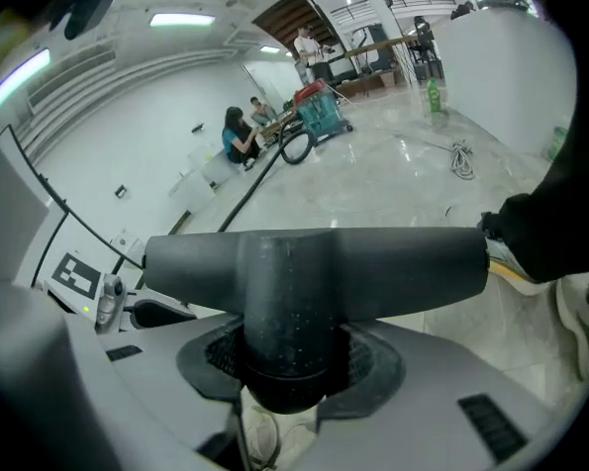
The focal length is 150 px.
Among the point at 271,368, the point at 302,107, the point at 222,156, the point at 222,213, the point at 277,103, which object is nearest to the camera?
the point at 271,368

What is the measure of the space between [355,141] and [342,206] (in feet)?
1.900

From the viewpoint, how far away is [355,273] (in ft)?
0.240

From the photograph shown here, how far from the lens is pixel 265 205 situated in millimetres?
820

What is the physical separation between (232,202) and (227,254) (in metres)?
1.289

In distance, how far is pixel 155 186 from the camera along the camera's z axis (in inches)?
67.47

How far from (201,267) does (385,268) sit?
0.103 metres

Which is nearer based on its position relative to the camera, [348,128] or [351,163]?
[351,163]

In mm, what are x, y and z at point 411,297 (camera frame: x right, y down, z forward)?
(69, 37, 72)

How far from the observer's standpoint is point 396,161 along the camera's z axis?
50.6 cm

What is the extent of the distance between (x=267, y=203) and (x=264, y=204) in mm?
22

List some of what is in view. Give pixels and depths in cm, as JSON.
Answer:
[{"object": "black T-shaped nozzle", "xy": [318, 267], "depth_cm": 7.0}]

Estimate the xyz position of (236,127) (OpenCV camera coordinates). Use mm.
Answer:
(-688, -1283, 1472)

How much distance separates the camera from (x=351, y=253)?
2.92 inches

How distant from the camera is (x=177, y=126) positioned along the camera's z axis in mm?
1833

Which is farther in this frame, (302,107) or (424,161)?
(302,107)

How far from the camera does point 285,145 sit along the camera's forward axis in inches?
41.43

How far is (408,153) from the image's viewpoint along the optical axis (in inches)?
19.59
